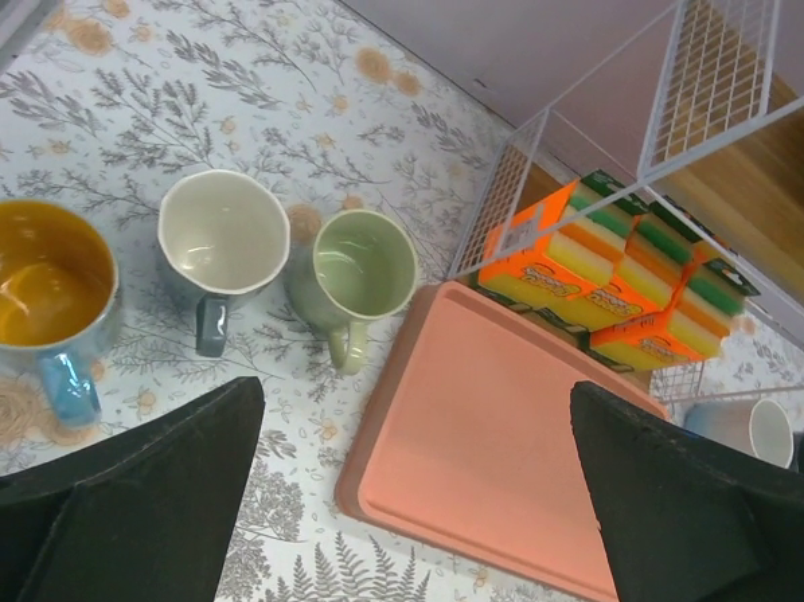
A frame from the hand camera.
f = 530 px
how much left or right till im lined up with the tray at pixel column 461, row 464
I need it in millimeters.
40 millimeters right
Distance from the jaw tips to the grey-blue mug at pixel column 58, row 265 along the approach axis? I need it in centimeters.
18.8 centimeters
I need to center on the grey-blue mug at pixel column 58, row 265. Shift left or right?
left
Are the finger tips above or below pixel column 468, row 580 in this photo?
above
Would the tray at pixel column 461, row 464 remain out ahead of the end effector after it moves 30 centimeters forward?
nope
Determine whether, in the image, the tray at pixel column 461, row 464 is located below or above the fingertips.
below
